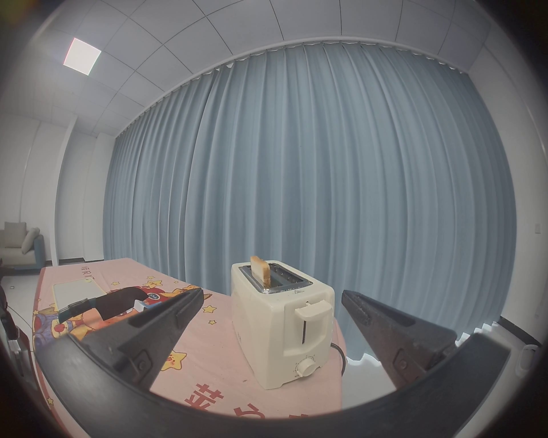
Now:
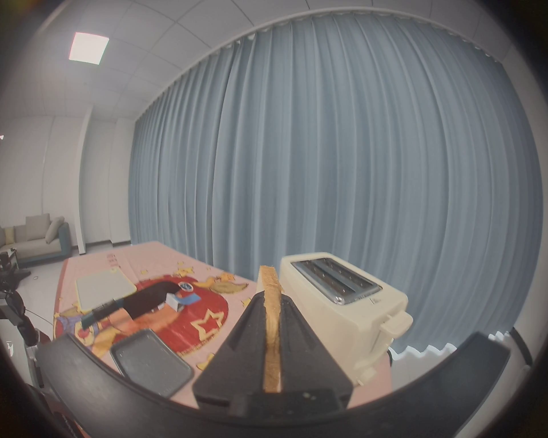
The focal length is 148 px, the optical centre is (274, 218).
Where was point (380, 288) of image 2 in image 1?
[310, 283]
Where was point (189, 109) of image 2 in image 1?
[168, 130]
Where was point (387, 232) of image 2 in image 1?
[349, 243]
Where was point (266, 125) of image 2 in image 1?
[236, 149]
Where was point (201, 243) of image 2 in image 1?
[174, 262]
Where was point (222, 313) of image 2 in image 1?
hidden
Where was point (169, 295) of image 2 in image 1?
[136, 301]
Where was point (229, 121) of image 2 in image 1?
[203, 144]
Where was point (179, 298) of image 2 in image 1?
[146, 304]
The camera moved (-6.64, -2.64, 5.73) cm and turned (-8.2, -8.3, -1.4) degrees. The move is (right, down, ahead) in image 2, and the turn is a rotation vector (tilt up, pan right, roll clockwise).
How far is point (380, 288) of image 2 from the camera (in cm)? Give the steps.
Same point in image 1: (310, 283)
Lens distortion: too large to triangulate
Depth ≈ 17.8 cm
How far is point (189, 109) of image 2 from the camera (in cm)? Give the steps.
Same point in image 1: (168, 130)
Lens distortion: too large to triangulate
Depth ≈ 128.7 cm
